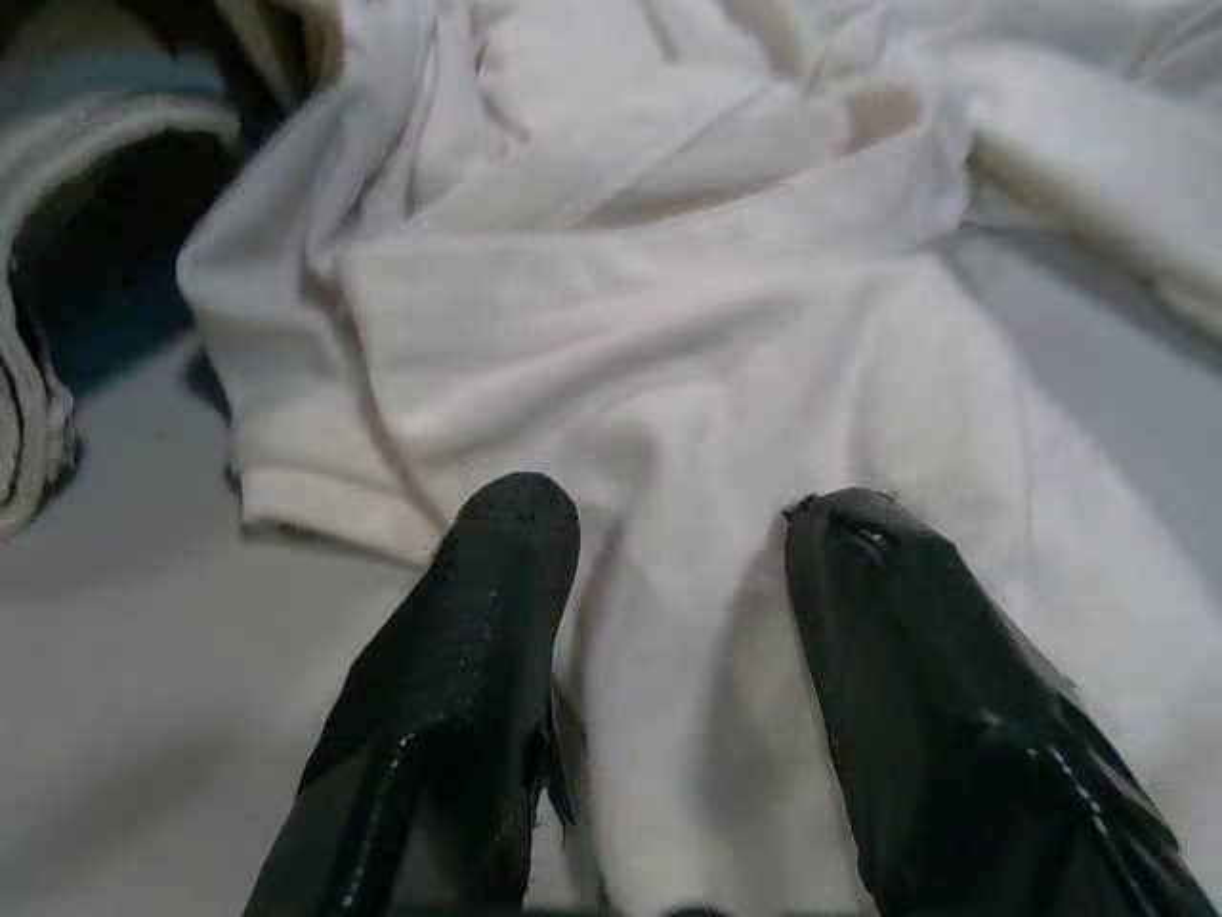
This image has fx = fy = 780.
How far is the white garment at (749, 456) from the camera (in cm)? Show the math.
Real span ≈ 13.6 cm
Opposite edges: (235, 456), (1102, 456)
Span in pixels = 1102 - 235 = 867 px
Depth = focal length · real span / span in pixels = 780 · 13.6 / 867 = 12.2 cm
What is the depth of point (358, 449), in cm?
12.2
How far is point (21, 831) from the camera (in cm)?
10.1
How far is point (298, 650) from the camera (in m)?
0.114
